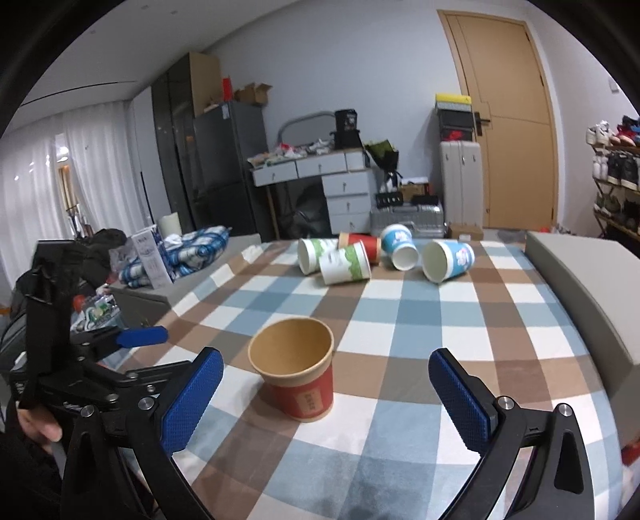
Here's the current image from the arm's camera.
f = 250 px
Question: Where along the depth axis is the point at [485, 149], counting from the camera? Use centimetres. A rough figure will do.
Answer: 154 centimetres

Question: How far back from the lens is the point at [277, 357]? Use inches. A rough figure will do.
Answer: 9 inches

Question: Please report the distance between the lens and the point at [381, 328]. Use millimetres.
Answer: 322 millimetres

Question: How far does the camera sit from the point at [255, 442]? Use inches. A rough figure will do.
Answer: 7 inches

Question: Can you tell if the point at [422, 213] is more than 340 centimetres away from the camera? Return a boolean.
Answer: False

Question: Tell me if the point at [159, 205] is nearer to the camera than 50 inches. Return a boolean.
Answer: False

